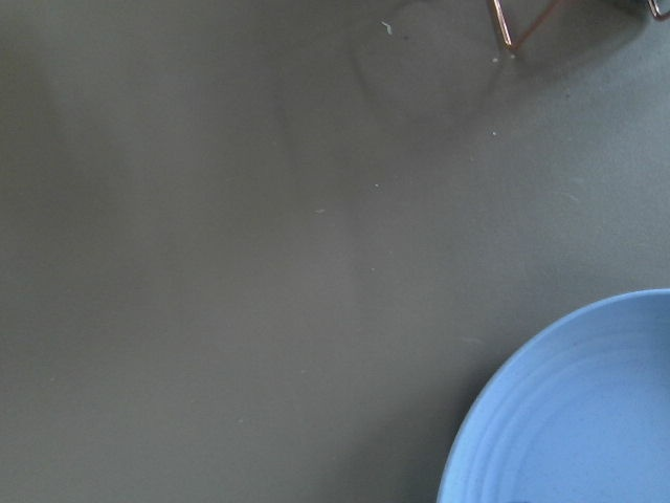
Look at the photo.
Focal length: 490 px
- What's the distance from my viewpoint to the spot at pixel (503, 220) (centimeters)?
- Maybe 25.2 centimetres.
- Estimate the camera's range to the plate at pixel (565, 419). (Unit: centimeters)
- Around 24.3 centimetres.
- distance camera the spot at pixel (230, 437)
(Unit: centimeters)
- I'd say 23.4 centimetres.
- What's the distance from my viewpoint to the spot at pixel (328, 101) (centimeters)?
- Somewhere near 25.2 centimetres.
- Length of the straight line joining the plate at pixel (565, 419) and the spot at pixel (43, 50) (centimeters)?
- roughly 32.2 centimetres
